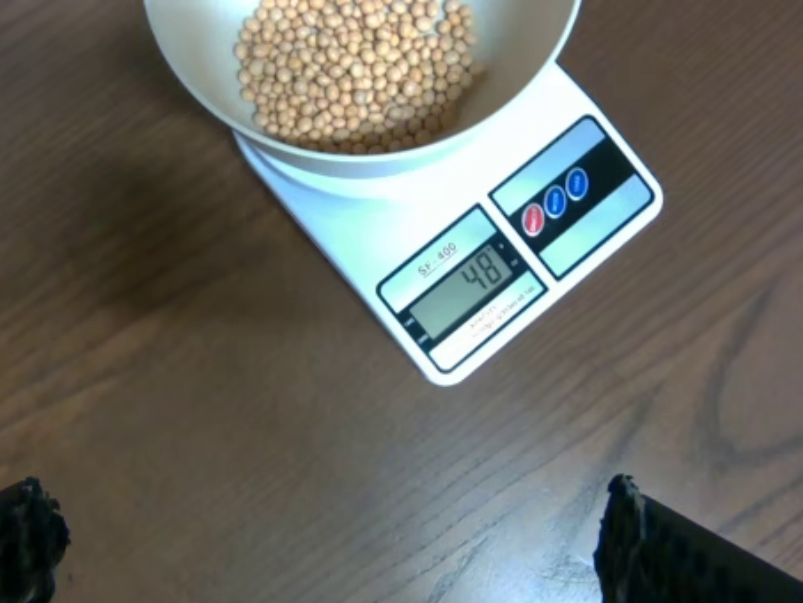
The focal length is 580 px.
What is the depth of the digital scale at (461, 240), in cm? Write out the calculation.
Actual size ≈ 15.4 cm
Edges: (337, 268), (568, 77)
Size in the image = √((568 − 337)² + (268 − 77)²) = 300 px
Depth = focal length × actual size / size in the image = 580 × 15.4 / 300 = 29.8 cm
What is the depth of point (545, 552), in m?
0.29
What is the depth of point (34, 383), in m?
0.30
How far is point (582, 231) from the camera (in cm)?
28.9
